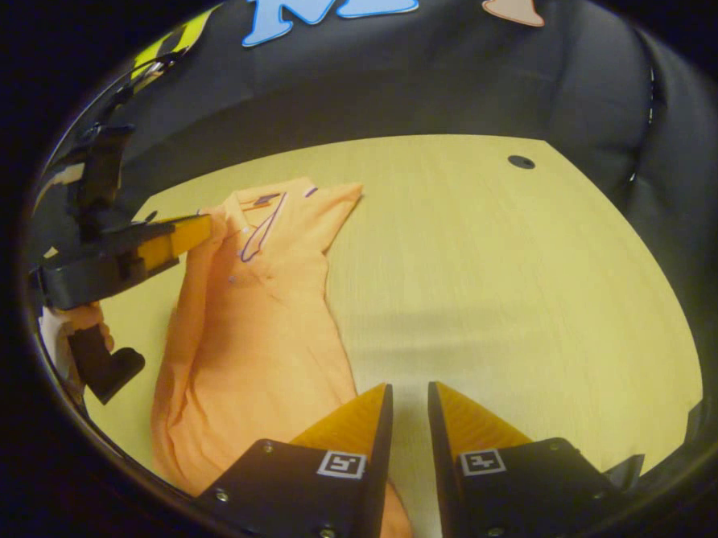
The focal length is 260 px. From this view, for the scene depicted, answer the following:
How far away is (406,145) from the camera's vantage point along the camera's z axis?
0.458 meters

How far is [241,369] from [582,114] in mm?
764

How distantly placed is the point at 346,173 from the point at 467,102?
1.020 feet

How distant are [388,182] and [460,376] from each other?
32.3 centimetres

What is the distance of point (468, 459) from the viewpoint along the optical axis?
5.6 centimetres

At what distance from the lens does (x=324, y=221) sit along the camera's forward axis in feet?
1.040

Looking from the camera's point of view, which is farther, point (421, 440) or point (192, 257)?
point (192, 257)

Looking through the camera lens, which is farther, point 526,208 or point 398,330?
point 526,208

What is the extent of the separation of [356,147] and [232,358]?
485mm

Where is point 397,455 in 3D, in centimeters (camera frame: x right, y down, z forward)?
(2.0, 16.2, 14.8)

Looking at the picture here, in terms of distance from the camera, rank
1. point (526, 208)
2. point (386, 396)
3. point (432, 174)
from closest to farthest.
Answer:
1. point (386, 396)
2. point (526, 208)
3. point (432, 174)

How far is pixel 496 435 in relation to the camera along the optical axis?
73 mm

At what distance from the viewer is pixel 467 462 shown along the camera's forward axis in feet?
0.182

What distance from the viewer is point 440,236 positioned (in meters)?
0.282

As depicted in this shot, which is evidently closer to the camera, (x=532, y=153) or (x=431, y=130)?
(x=532, y=153)

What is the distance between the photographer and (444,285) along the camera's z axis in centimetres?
23.8

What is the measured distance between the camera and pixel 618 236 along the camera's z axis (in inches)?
8.84

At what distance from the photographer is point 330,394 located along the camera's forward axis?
18.8cm

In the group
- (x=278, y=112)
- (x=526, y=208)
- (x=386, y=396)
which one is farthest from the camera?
(x=278, y=112)

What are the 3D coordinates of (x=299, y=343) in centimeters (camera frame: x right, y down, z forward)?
(-5.6, 7.5, 22.1)

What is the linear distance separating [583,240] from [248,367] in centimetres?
42.1

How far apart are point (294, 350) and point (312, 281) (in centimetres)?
8.1

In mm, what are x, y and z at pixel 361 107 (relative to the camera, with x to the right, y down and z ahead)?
(-16, -379, 438)
